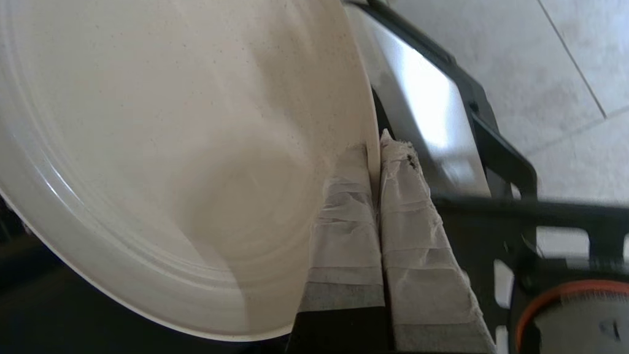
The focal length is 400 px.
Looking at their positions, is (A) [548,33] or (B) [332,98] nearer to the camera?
(B) [332,98]

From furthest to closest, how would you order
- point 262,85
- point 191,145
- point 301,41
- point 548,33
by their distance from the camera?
1. point 548,33
2. point 191,145
3. point 262,85
4. point 301,41

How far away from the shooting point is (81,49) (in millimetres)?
181

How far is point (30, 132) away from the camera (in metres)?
0.192

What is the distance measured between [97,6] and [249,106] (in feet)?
0.249

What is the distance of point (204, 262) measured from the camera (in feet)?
0.655

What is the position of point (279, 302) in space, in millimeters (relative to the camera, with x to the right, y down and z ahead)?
(-15, 55, 174)

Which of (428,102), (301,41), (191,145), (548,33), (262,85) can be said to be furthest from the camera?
(548,33)

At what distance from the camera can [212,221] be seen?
7.83 inches

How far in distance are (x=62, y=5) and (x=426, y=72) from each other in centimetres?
35.4

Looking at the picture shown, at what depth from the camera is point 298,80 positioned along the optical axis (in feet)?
0.498

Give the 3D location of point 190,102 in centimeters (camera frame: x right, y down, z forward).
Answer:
(-5.6, -3.4, 18.4)

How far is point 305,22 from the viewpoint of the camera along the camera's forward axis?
0.135 metres

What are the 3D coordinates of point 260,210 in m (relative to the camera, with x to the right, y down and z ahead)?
(-0.025, 0.016, 0.188)

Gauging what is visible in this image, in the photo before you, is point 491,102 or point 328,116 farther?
point 491,102

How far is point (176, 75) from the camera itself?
179 millimetres

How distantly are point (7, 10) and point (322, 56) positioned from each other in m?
0.136

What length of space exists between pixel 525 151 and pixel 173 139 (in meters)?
0.631

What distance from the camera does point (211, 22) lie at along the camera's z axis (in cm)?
16.0

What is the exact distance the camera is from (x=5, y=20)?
6.76 inches

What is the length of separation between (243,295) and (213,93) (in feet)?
0.307

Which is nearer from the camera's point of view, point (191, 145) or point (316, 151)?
point (316, 151)

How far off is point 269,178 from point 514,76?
58.3cm
